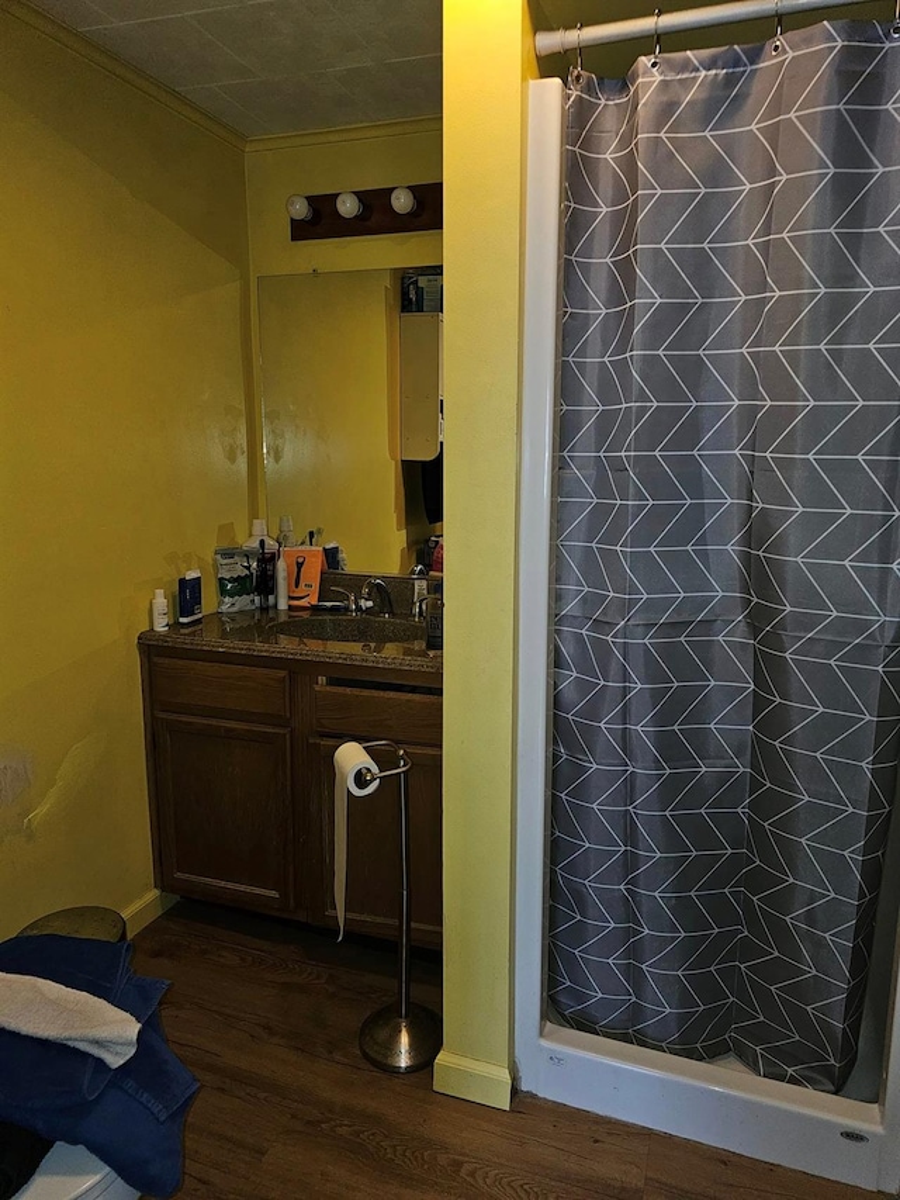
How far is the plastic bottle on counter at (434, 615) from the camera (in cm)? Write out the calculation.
Opposite edges: (434, 581), (433, 650)
Physical span ~ 18.0 cm
Apparent span = sqrt((434 - 433)**2 + (650 - 581)**2) = 69 px
Focal length ~ 850 px
Distance = focal length * physical span / apparent span = 850 * 18.0 / 69 = 221.7 cm
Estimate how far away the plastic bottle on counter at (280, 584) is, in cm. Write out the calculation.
Opposite edges: (282, 550), (281, 611)
Physical span ~ 19.2 cm
Apparent span = sqrt((282 - 281)**2 + (611 - 550)**2) = 61 px
Distance = focal length * physical span / apparent span = 850 * 19.2 / 61 = 267.5 cm
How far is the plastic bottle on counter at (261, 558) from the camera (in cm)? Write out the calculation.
Opposite edges: (254, 519), (275, 607)
Physical span ~ 28.7 cm
Apparent span = sqrt((275 - 254)**2 + (607 - 519)**2) = 90 px
Distance = focal length * physical span / apparent span = 850 * 28.7 / 90 = 271.1 cm
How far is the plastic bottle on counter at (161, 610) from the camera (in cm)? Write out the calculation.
Opposite edges: (158, 589), (161, 632)
Physical span ~ 12.1 cm
Apparent span = sqrt((161 - 158)**2 + (632 - 589)**2) = 43 px
Distance = focal length * physical span / apparent span = 850 * 12.1 / 43 = 239.2 cm
